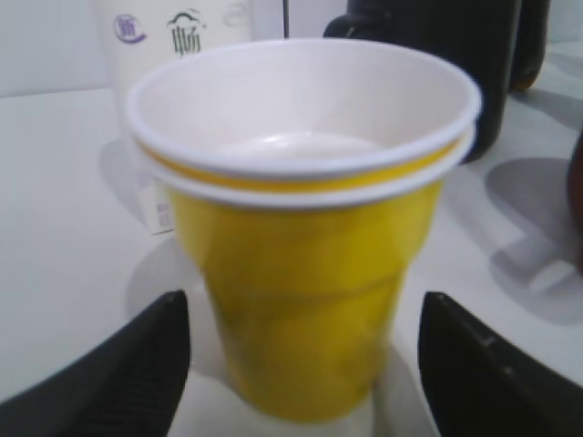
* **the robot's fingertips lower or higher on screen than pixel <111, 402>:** higher
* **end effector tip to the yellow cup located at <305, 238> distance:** 53 millimeters
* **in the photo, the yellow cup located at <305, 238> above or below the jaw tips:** above
